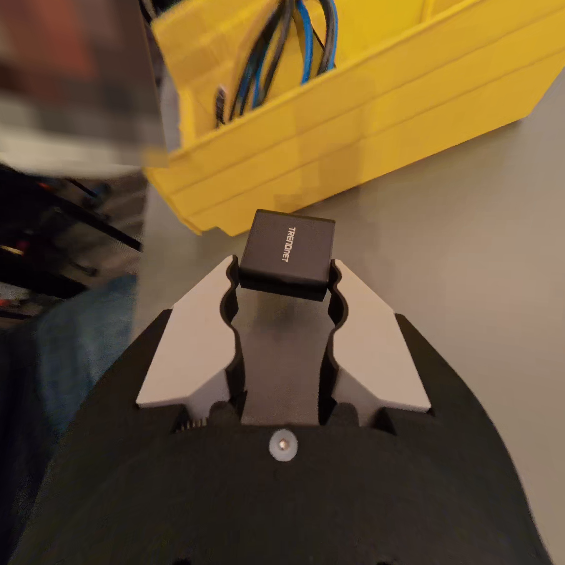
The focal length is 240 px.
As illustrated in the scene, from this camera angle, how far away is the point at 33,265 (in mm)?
372

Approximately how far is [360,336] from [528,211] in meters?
0.181

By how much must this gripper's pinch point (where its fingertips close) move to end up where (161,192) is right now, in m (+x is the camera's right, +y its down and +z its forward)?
(-0.085, -0.049, 0.014)

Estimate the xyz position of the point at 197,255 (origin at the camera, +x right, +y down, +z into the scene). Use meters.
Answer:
(-0.091, -0.029, 0.254)

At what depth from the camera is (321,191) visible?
208 mm

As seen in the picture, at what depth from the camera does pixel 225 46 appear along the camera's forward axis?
0.851 feet

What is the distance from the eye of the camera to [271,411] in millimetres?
176

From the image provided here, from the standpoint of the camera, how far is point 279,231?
0.143 meters

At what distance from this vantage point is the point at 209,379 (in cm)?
6.6

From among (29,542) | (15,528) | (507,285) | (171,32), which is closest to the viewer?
(29,542)

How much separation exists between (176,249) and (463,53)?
272 mm

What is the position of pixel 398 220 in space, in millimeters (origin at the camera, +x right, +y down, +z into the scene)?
(95, -51, 194)

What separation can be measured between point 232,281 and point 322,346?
0.097 metres

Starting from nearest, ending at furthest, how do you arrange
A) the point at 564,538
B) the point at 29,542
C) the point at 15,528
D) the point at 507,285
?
the point at 29,542, the point at 564,538, the point at 507,285, the point at 15,528

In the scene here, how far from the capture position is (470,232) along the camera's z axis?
0.173 m

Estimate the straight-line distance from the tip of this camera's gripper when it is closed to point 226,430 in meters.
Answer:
0.112

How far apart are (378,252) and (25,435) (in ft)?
1.170

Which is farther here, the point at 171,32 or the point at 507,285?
the point at 171,32

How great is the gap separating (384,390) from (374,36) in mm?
373

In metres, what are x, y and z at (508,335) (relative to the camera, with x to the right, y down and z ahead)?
(0.139, 0.033, 0.145)

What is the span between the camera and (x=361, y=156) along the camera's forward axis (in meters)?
0.182

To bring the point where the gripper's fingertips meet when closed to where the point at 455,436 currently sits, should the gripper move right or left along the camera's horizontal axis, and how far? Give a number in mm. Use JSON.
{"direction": "right", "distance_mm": 40}

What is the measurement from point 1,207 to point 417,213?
2.520 feet

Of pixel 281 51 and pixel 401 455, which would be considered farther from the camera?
pixel 281 51

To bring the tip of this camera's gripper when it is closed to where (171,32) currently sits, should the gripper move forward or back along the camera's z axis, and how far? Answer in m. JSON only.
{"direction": "forward", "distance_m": 0.091}

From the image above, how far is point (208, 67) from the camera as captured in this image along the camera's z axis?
271 mm
